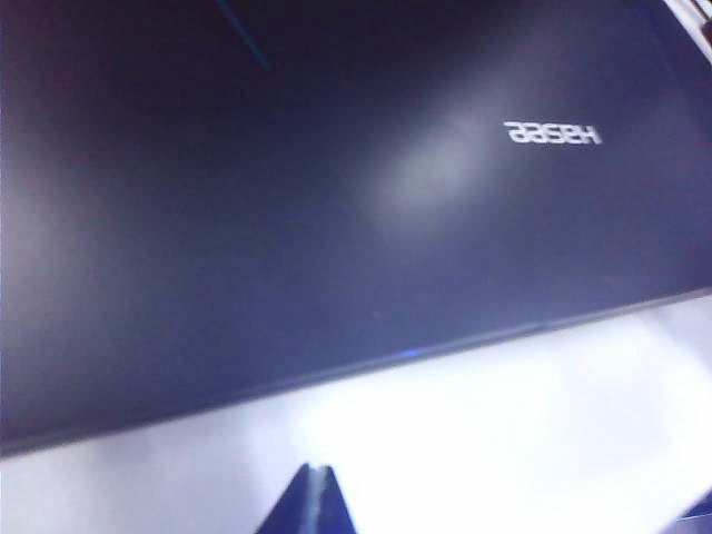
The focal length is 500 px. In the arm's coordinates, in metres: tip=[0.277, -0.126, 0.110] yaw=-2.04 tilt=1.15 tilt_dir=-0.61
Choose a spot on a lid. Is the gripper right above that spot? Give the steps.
Lid: pixel (335, 200)
Spot straight below the gripper: (262, 520)
Gap right in the picture: about 0.002 m
Gap up in the picture: about 0.078 m
Picture right, in the arm's axes = (cos(yaw), sin(yaw)) = (cos(-2.04), sin(-2.04)) = (-0.452, -0.892)
Picture up, in the arm's axes = (-sin(yaw), cos(yaw)) = (0.892, -0.452)
Move = gap right * picture right + gap up * picture up = 0.002 * (-0.452, -0.892) + 0.078 * (0.892, -0.452) = (0.069, -0.037) m
Goal = tip + move = (0.277, -0.126) + (0.069, -0.037) = (0.346, -0.163) m
Length of the move = sqrt(0.069^2 + (-0.037)^2) = 0.078 m
Lined up (within 0.02 m)? 0.078 >= 0.02, so no
